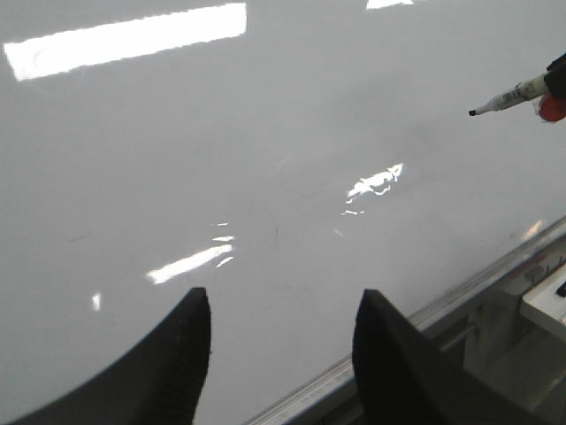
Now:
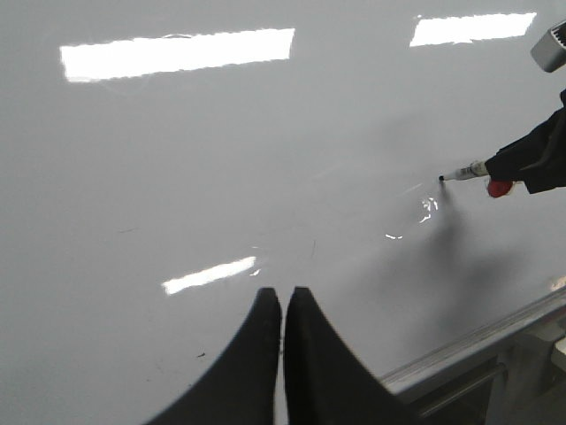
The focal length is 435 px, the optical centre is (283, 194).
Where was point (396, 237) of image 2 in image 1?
[358, 212]
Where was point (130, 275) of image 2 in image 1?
[86, 280]
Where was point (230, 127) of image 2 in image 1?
[179, 115]
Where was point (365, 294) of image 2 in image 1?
[332, 272]
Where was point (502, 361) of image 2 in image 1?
[473, 320]
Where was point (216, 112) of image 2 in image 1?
[162, 101]
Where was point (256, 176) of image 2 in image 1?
[211, 164]
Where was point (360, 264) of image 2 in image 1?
[325, 242]
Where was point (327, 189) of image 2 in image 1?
[286, 171]
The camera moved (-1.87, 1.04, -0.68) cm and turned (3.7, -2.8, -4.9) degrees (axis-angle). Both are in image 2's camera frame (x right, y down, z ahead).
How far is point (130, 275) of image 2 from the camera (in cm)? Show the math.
Same point in image 1: (86, 280)
Lens distortion: small
Without the rotation = (86, 280) rotated by (-3.7, 2.8, 4.9) degrees = (101, 291)
Parallax in x = 101 - 130 = -29 px
Pixels from centre = 101 - 283 = -182 px
Depth = (focal length × move right - pixels from centre × move ahead) / parallax = (435 × (-1.87) - (-182) × (-0.68)) / (-29) = (-813.45 - 123.76) / (-29) = -937.21 / (-29) = 32.3 cm
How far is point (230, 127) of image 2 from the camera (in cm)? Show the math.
Same point in image 1: (179, 115)
Lens distortion: small
Without the rotation = (179, 115) rotated by (-3.7, 2.8, 4.9) degrees = (208, 137)
Parallax in x = 208 - 230 = -22 px
Pixels from centre = 208 - 283 = -75 px
Depth = (focal length × move right - pixels from centre × move ahead) / parallax = (435 × (-1.87) - (-75) × (-0.68)) / (-22) = (-813.45 - 51) / (-22) = -864.45 / (-22) = 39.3 cm
